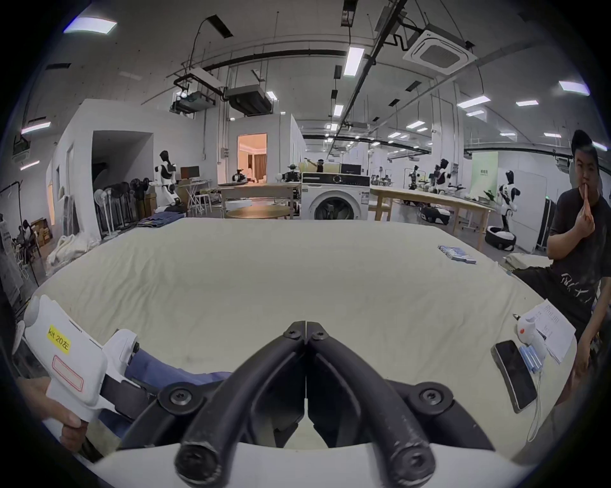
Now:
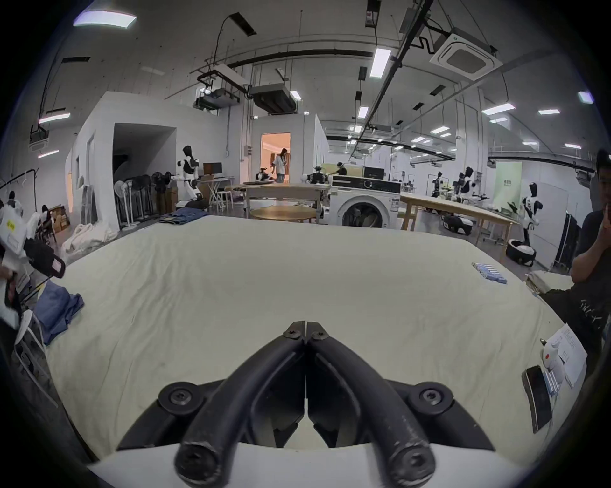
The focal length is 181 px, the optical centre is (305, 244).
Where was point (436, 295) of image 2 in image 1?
[394, 275]
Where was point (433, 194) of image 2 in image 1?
[411, 187]
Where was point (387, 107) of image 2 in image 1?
[363, 104]
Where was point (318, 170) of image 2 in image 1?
[292, 168]
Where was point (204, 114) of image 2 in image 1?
[181, 118]
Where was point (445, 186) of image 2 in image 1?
[422, 178]
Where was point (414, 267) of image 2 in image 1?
[375, 252]
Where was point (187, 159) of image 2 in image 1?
[164, 164]
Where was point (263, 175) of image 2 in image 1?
[240, 177]
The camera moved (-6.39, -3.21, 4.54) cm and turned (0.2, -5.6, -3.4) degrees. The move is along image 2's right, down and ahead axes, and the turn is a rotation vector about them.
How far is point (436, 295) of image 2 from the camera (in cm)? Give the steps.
In image 1: (394, 275)
Lens distortion: too large to triangulate
Estimated depth ≈ 38.1 cm
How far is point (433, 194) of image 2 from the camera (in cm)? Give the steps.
In image 1: (411, 187)
Lens distortion: too large to triangulate
Estimated depth ≈ 511.5 cm
